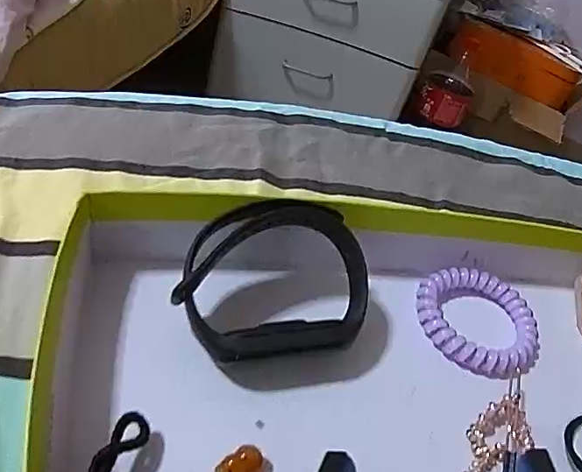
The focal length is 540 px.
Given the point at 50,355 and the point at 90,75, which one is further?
the point at 90,75

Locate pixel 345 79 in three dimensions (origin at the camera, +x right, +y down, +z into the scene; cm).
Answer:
(8.9, -28.9, 96.4)

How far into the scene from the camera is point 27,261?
193mm

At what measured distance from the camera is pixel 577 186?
12.35 inches

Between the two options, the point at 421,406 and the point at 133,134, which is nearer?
the point at 421,406

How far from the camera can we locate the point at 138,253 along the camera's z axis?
0.646 ft

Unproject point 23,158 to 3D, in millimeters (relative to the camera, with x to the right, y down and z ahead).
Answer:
(-128, -40, 232)

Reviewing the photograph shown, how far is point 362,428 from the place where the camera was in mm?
168

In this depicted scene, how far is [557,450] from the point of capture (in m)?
0.172

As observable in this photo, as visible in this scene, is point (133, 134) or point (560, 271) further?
point (133, 134)

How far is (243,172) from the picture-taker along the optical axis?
0.249 meters

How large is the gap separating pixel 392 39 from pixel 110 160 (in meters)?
0.754

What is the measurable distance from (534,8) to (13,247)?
1.220m

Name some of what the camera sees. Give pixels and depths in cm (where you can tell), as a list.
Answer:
- purple coil hair tie (477, 320)
- black wristband (275, 285): 20.4 cm
- rose-gold bow clip (492, 469): 16.3 cm

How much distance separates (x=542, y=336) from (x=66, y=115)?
0.837ft

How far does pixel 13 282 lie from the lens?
185 mm

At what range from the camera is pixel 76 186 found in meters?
0.225

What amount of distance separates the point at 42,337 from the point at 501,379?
164 millimetres
